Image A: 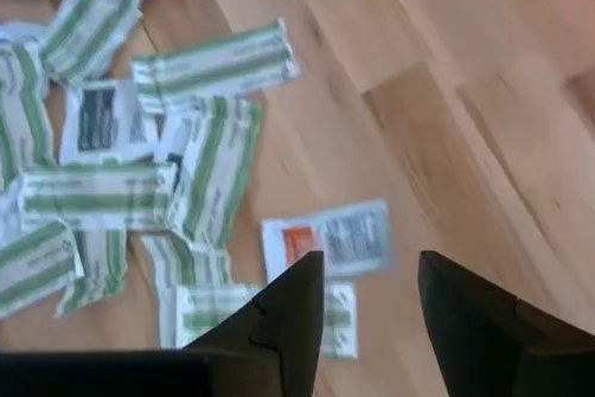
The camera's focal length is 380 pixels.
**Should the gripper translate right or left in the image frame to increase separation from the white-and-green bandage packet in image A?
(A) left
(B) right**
(B)

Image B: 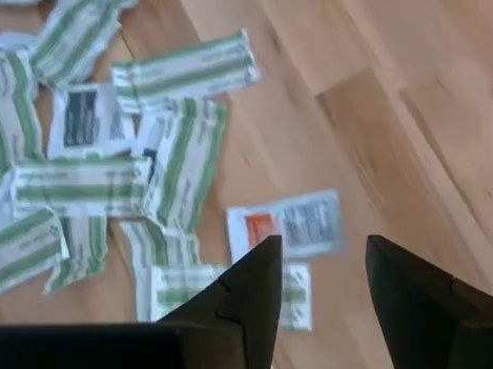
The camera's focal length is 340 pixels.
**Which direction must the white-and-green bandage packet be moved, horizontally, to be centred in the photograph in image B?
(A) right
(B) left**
(A)

